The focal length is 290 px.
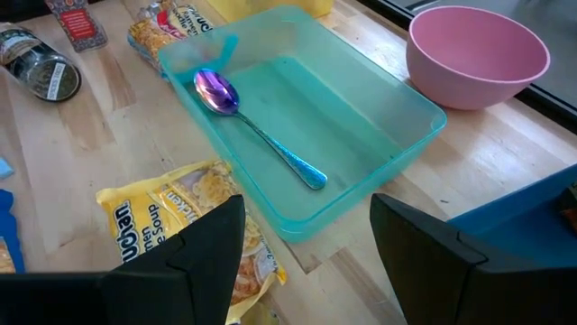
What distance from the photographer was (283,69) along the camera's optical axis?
0.404m

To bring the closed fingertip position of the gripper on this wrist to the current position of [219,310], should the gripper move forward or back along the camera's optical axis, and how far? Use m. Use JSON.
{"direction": "back", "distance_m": 0.033}

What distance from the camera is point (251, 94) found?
14.72 inches

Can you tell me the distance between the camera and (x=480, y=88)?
0.985ft

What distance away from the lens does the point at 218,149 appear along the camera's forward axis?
29.6cm

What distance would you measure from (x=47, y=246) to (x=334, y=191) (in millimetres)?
264

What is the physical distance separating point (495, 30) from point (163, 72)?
413mm

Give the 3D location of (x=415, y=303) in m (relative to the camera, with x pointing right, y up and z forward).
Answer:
(0.035, -0.039, 0.079)

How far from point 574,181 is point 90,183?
46.3 centimetres

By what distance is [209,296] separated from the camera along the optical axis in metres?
0.069

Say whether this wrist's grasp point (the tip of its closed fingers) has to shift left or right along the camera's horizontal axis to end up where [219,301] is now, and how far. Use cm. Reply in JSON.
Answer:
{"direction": "left", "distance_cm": 2.8}

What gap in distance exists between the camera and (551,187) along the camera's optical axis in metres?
0.256

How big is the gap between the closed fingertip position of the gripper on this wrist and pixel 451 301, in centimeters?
5.3

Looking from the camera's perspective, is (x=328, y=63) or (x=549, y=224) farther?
(x=328, y=63)

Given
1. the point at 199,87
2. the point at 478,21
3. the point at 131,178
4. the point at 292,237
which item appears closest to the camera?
the point at 292,237

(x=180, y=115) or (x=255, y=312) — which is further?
(x=180, y=115)

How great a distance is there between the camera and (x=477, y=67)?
0.385 meters

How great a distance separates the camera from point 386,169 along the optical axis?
0.246 meters

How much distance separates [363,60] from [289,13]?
12.9 cm

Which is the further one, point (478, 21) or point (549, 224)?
point (478, 21)

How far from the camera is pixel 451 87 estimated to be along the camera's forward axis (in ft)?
1.027

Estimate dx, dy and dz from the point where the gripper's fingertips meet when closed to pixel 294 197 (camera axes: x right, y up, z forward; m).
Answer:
(-0.003, -0.018, 0.180)

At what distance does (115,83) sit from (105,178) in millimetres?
150

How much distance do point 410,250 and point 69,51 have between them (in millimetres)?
517

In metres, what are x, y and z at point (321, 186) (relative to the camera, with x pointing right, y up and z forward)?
(0.034, -0.026, 0.292)

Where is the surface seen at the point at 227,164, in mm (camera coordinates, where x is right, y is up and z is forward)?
(-55, -4, 274)

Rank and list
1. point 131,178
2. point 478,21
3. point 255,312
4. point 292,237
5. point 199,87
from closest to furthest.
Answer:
point 255,312, point 292,237, point 131,178, point 199,87, point 478,21
